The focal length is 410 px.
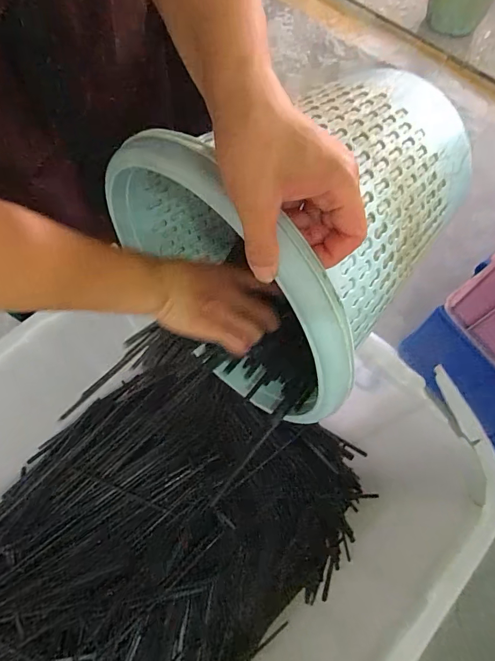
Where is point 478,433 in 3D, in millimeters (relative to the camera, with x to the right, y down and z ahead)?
(250, 111, 439)

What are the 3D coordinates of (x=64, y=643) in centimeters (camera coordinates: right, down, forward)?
(-26.5, 45.1, 58.5)

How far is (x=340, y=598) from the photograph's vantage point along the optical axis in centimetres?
59.1

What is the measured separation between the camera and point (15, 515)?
2.138 feet

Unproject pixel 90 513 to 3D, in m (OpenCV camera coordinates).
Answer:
(-0.253, 0.295, 0.655)

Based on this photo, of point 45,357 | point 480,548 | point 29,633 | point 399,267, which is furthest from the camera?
point 29,633

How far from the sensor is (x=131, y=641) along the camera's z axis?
586 mm

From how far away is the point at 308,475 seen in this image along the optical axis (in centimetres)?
68.1

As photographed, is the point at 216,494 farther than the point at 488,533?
Yes

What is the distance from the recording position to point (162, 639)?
59.1 centimetres

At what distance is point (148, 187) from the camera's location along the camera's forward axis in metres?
0.385

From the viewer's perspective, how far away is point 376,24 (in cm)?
136.2

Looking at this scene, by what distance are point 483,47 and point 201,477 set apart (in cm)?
165.9

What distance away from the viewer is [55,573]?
2.030ft

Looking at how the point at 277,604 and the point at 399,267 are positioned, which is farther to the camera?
the point at 277,604

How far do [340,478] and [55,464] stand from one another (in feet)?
1.562

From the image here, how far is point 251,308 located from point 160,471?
0.413 m

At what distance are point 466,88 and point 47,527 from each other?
65.78 inches

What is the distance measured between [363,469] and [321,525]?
11.3cm

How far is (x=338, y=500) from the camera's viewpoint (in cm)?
66.0

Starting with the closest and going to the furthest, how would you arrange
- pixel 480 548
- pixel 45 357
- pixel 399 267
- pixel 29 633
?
pixel 399 267 → pixel 480 548 → pixel 45 357 → pixel 29 633

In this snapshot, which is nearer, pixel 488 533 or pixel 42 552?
pixel 488 533

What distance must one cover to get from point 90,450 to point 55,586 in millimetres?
199
